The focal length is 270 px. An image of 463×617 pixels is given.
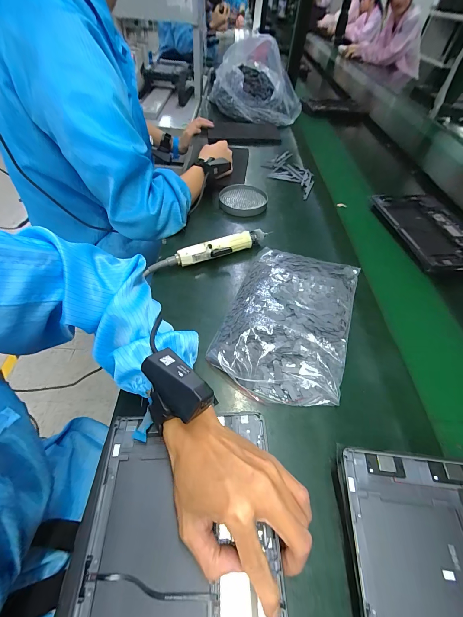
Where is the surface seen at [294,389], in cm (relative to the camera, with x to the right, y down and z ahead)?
(8.3, 10.7, 35.3)

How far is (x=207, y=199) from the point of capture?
0.681 m

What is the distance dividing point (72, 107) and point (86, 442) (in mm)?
544

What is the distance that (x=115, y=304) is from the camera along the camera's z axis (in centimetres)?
28.8

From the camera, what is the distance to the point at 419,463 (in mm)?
280

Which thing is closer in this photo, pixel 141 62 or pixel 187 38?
pixel 141 62

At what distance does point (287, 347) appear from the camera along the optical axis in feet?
1.229

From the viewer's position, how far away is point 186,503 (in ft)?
0.727

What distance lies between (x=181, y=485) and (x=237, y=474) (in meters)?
0.053

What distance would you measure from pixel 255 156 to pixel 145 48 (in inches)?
37.79

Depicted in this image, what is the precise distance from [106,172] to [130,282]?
255mm

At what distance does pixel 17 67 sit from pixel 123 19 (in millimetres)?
1066

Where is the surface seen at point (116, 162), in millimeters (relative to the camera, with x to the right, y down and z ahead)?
(-190, -240, 439)

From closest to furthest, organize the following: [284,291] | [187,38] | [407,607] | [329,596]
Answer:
1. [407,607]
2. [329,596]
3. [284,291]
4. [187,38]

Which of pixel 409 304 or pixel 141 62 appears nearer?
pixel 409 304

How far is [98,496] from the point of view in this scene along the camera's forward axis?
0.839ft

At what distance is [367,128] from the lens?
1.041 metres

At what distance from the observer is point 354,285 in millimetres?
469

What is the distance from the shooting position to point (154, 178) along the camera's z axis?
1.723ft

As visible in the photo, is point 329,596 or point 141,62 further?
point 141,62

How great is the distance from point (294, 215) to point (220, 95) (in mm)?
715

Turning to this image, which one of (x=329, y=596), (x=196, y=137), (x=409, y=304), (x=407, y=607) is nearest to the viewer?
(x=407, y=607)

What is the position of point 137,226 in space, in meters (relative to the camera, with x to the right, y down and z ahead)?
(-0.176, -0.153, 0.501)
